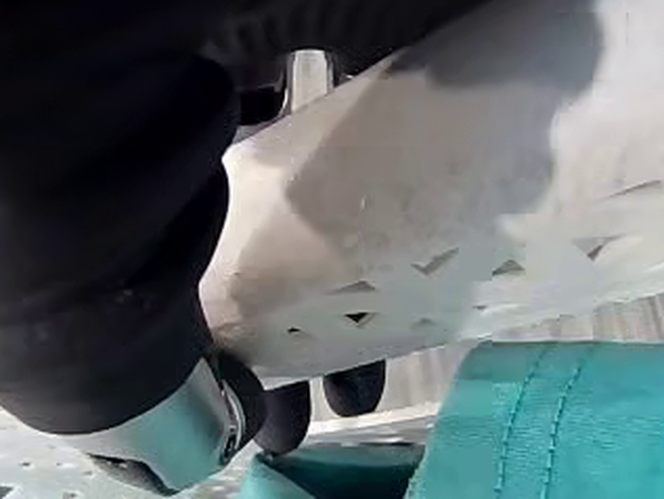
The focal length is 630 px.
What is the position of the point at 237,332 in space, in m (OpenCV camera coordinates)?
(-0.016, 0.014, 0.104)

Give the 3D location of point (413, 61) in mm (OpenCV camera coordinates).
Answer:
(10, -23, 77)

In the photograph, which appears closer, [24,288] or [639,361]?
[24,288]

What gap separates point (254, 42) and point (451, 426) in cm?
6.8

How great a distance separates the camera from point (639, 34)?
0.208 feet

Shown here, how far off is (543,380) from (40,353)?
0.075 meters

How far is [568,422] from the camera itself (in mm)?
98

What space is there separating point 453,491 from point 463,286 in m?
0.035

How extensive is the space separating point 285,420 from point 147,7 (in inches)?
4.17

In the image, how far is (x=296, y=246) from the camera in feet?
0.293

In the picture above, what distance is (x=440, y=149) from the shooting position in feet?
0.252

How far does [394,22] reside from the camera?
77 mm

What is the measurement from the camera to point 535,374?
103 millimetres

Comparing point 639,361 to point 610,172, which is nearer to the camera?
point 610,172

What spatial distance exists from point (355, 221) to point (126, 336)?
33mm

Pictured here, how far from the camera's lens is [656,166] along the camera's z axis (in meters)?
0.067

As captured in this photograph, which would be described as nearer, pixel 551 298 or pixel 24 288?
pixel 24 288

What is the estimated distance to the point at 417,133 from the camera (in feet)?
0.255

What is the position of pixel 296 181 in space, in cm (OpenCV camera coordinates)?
(-0.5, -0.9, 8.7)

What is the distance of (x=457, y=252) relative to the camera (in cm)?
8.0
